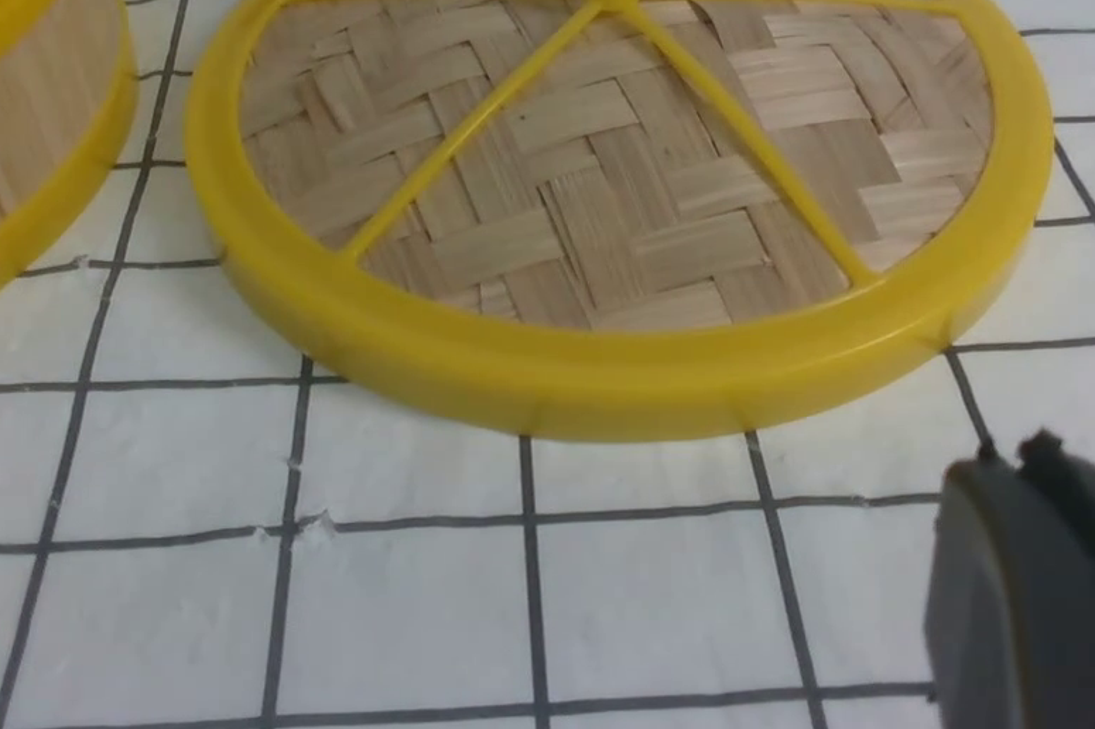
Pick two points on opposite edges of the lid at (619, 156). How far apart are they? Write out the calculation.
Physical span ≈ 20.6 cm
Edge pixels: (187, 156), (1051, 156)
Span in the image = 1051 − 187 = 864 px
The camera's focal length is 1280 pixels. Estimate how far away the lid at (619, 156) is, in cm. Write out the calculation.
Distance = focal length × physical span / span in the image = 1280 × 20.6 / 864 = 30.5 cm
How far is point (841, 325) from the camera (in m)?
0.262
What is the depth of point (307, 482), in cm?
26.3
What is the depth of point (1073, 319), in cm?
28.8
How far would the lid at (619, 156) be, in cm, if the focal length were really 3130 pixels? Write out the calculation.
Distance = focal length × physical span / span in the image = 3130 × 20.6 / 864 = 74.6 cm
